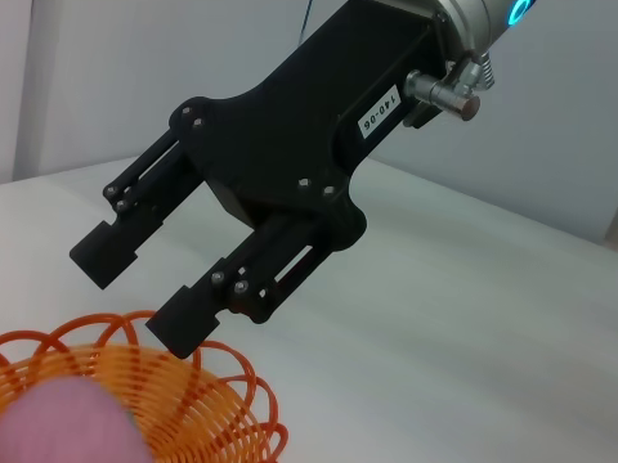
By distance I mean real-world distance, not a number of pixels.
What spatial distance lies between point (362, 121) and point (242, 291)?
0.067 metres

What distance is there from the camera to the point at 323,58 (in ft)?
0.863

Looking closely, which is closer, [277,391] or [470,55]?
[470,55]

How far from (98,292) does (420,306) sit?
23.6 centimetres

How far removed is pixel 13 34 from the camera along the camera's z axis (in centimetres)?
54.2

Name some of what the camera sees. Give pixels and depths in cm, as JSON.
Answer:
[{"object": "basket", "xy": [218, 441], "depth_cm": 32.3}]

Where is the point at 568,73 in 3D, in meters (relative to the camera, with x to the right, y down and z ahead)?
(0.272, -0.166, 0.833)

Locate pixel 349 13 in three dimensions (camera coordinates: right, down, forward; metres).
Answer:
(0.014, -0.075, 0.272)

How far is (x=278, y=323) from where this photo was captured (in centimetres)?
50.1

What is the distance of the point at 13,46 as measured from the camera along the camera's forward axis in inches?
21.49

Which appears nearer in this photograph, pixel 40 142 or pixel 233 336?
pixel 233 336

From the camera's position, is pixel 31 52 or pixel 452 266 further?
pixel 452 266

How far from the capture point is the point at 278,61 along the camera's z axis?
894 millimetres

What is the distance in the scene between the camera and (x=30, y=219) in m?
0.544

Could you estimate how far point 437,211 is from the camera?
80.9cm

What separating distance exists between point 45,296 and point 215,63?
38.5 centimetres

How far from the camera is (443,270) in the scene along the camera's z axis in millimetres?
660

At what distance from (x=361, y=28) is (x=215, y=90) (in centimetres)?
54.8
